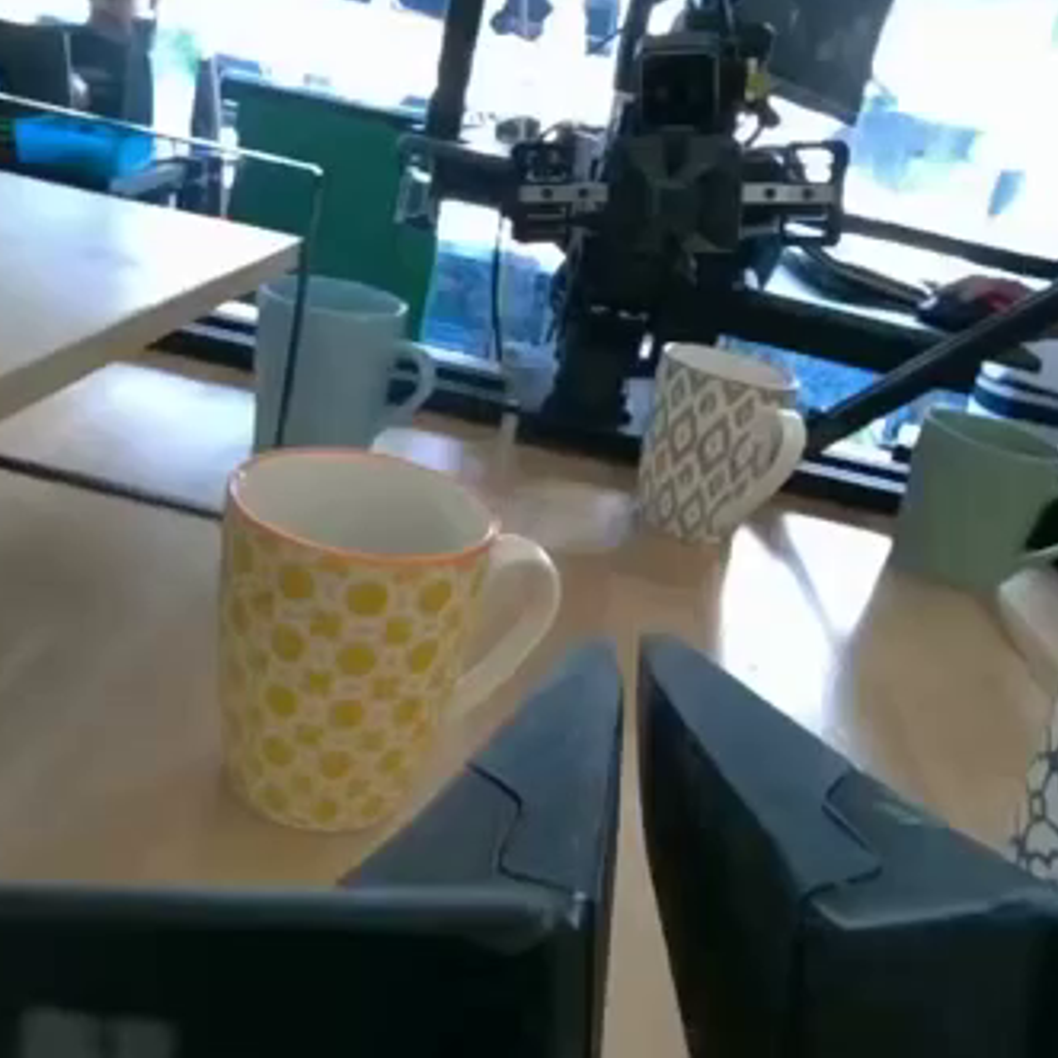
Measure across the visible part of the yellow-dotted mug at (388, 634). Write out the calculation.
Real size ≈ 12.0 cm
Edges: (388, 458), (388, 816)
Size in pixels = 816 - 458 = 358 px
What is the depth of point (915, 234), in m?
3.641
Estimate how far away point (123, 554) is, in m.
0.476
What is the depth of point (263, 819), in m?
0.339
